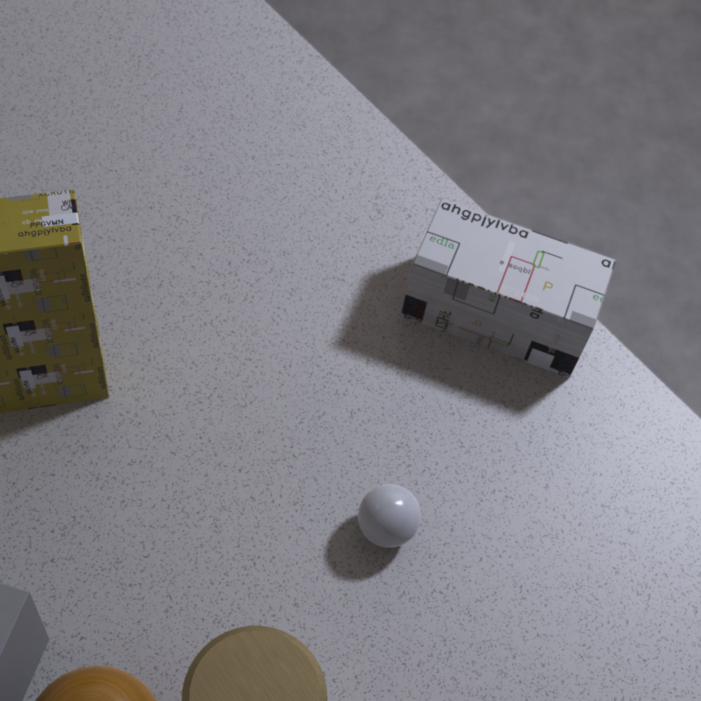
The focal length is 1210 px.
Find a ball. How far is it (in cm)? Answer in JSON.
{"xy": [389, 515], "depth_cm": 74.5}
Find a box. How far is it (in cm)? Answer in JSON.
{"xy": [507, 287], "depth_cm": 80.6}
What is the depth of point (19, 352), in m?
0.741
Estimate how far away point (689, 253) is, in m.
2.081
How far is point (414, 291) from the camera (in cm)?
83.4
